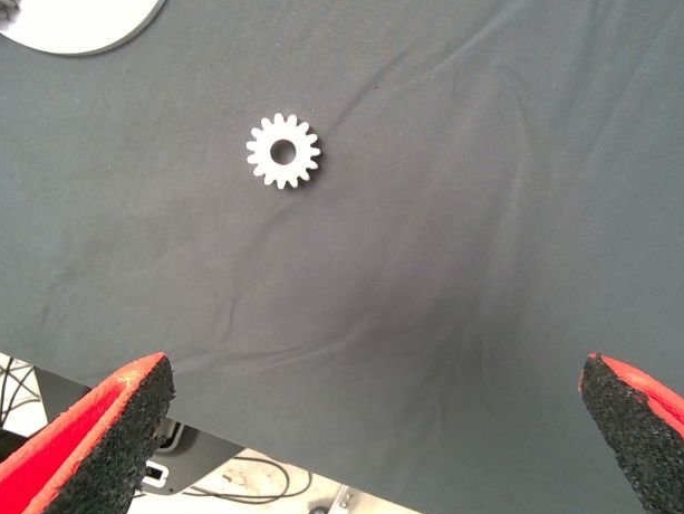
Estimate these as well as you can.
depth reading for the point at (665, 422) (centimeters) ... 7.2
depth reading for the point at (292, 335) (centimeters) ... 29.6
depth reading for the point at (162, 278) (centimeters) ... 28.5
